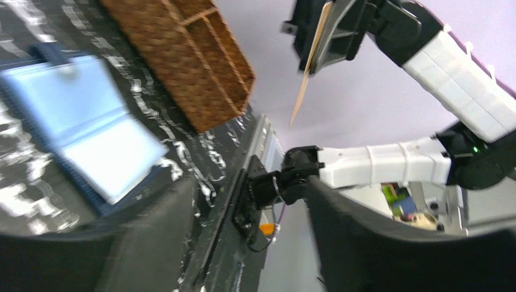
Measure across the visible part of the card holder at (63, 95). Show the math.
Real span ≈ 15.9 cm
Edges: (31, 50), (136, 188)
Span in pixels = √((136 − 31)² + (188 − 50)²) = 173 px
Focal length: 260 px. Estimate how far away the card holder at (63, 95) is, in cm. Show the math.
Depth = focal length × real span / span in pixels = 260 × 15.9 / 173 = 23.9 cm
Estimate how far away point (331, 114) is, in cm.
71.5
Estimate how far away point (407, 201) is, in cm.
280.2
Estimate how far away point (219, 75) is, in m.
0.458
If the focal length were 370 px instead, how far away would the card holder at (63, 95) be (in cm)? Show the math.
Depth = focal length × real span / span in pixels = 370 × 15.9 / 173 = 34.0 cm
